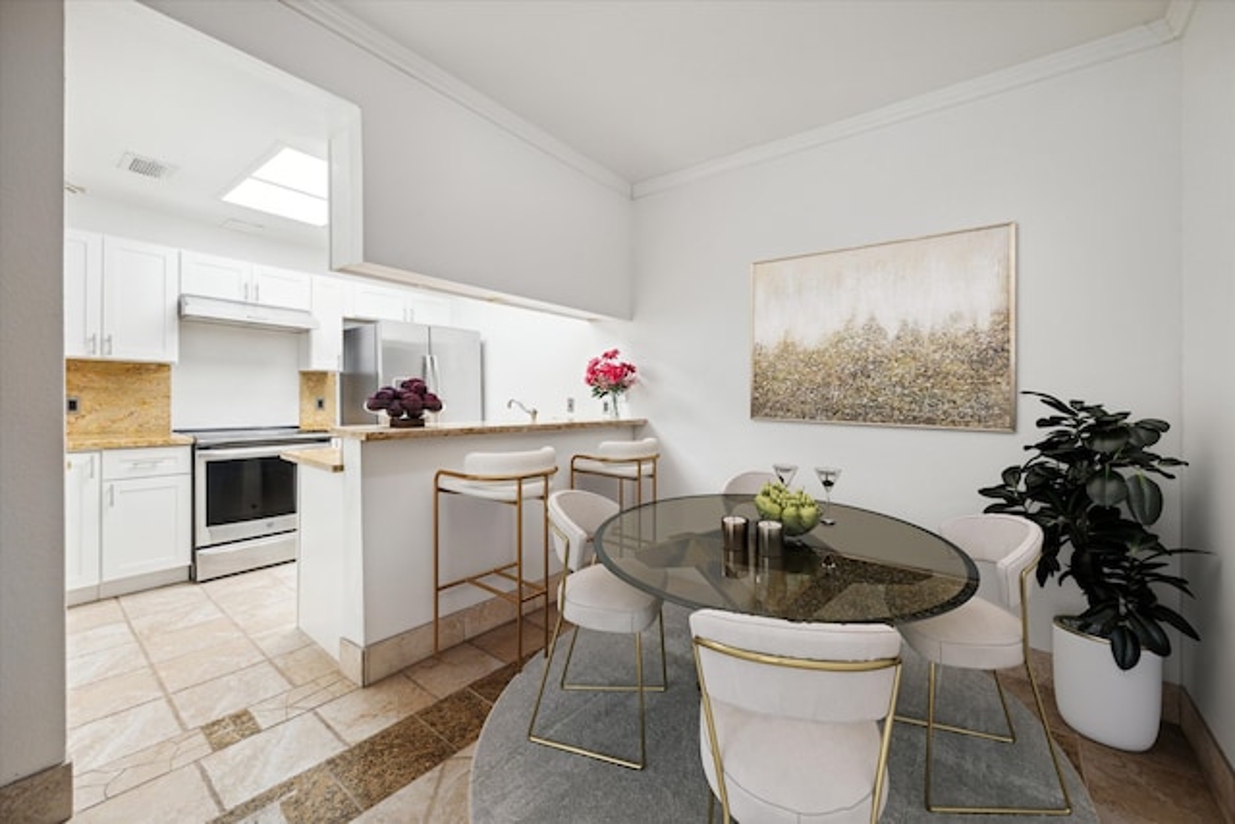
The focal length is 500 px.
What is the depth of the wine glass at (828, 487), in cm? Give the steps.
Opposite edges: (828, 467), (822, 523)
Actual size ≈ 23.4 cm
Size in pixels = √((828 - 822)² + (523 - 467)²) = 56 px
Distance = focal length × actual size / size in pixels = 500 × 23.4 / 56 = 208.9 cm
